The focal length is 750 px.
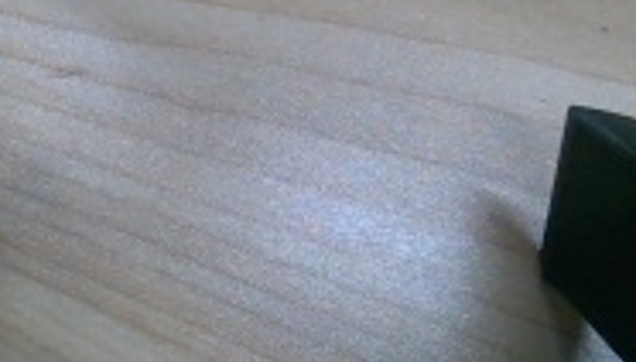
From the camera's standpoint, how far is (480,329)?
82 millimetres

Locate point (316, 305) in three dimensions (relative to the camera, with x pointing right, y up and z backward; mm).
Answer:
(-1, -13, -79)

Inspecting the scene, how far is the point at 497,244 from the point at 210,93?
1.41 inches

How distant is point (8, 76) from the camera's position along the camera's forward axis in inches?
3.34

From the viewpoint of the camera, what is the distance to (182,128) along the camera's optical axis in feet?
0.28

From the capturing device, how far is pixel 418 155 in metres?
0.09

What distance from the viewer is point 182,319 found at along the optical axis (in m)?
0.08

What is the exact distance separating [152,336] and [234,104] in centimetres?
2.8

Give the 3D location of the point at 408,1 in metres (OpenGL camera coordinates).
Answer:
(0.011, 0.023, -0.096)

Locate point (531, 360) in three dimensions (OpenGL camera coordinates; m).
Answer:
(0.021, -0.018, -0.081)

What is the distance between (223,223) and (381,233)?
1.7cm

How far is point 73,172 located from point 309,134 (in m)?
0.03

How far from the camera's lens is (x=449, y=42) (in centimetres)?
9.4

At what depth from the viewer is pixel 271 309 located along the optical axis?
79mm

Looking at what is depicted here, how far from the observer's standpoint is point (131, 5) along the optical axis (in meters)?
0.09

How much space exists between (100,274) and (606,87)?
63 mm

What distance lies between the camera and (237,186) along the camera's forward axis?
83mm

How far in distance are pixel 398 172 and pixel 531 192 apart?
0.01 m
